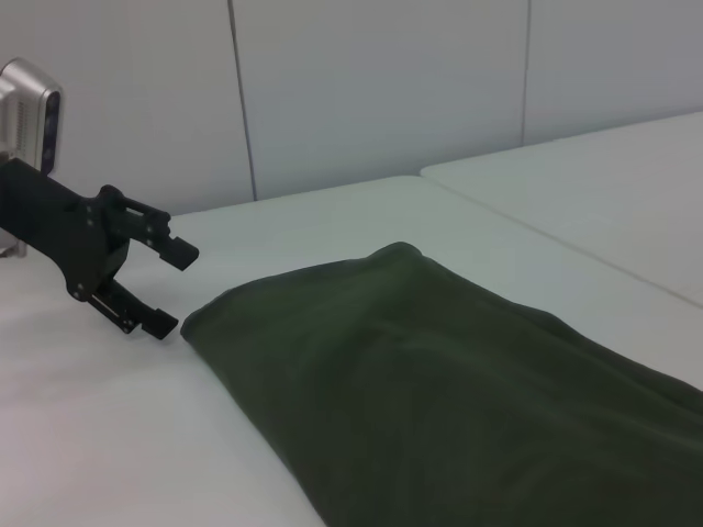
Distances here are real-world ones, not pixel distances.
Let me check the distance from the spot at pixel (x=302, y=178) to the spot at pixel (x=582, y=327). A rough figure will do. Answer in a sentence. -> The 3D distance between the spot at pixel (x=302, y=178) and the spot at pixel (x=582, y=327) comes to 18 inches.
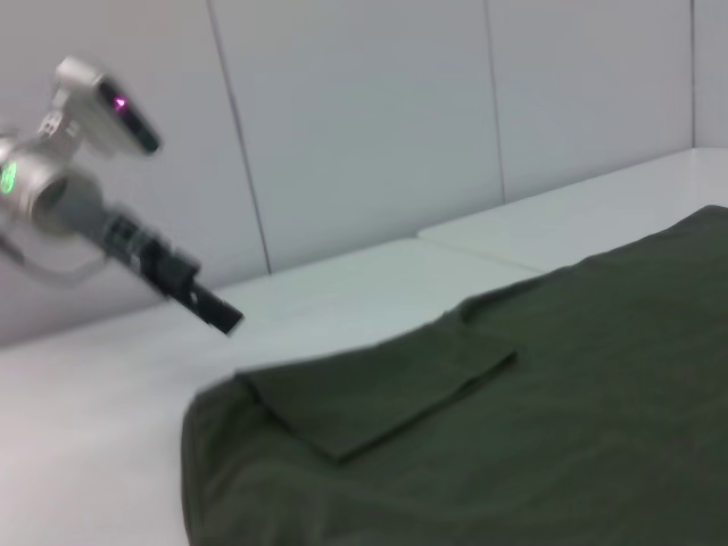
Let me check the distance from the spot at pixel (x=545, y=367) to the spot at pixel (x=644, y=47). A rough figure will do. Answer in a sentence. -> The 3D distance between the spot at pixel (x=545, y=367) and the spot at pixel (x=644, y=47) comes to 32 inches.
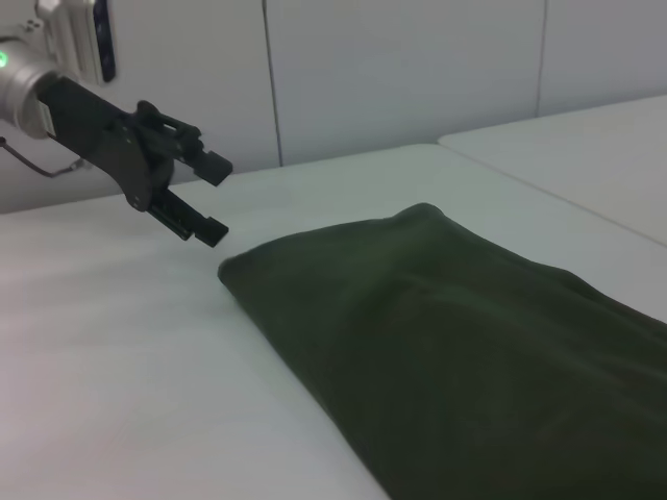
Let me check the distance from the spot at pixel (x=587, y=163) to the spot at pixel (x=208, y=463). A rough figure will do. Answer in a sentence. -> The 3D distance between the spot at pixel (x=587, y=163) and the spot at pixel (x=208, y=463) comes to 22 inches.
